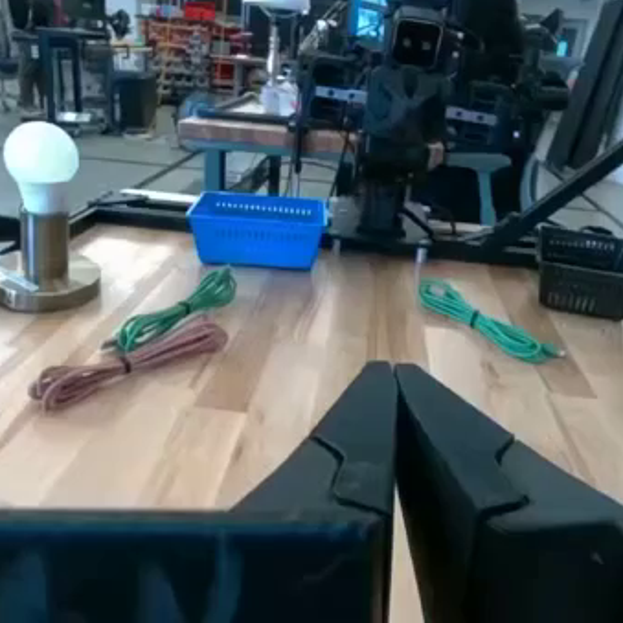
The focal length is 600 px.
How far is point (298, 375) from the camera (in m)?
0.470
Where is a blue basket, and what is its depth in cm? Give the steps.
Pixel: (261, 230)
Opposite edges: (191, 226), (321, 233)
Apparent size = sqrt((321 - 191)**2 + (233 - 226)**2) = 130 px
True size ~ 14.3 cm
Depth = focal length * true size / apparent size = 600 * 14.3 / 130 = 66.0 cm
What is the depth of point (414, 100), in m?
0.574
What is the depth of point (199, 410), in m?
0.417
